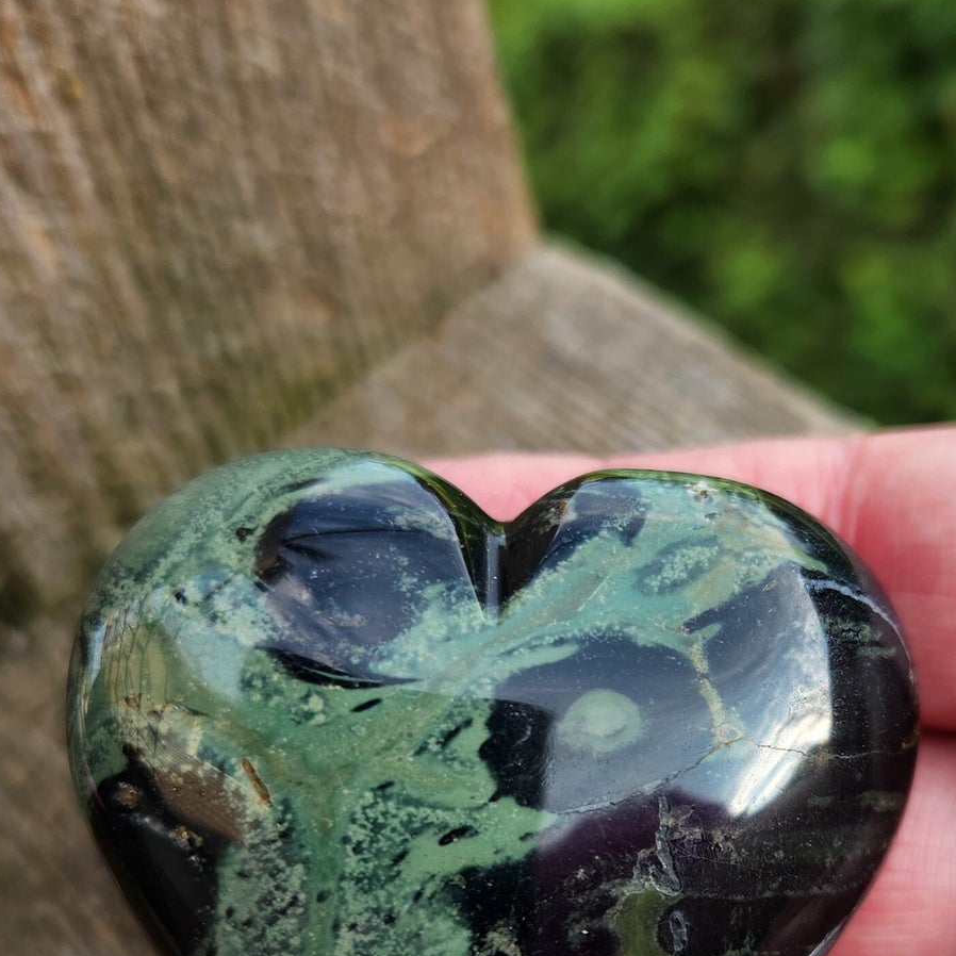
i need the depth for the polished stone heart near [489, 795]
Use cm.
approx. 13.6 cm

